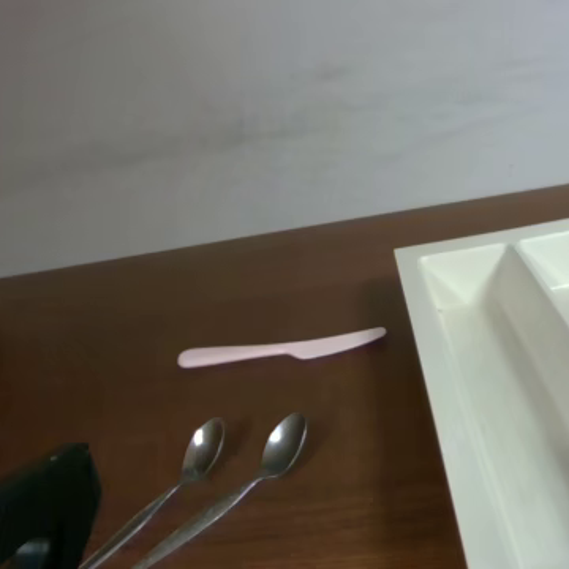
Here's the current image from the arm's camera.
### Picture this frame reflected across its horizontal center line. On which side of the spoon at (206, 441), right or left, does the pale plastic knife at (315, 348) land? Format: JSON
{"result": "right"}

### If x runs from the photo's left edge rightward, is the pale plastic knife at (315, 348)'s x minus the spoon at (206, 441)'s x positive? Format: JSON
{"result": "yes"}

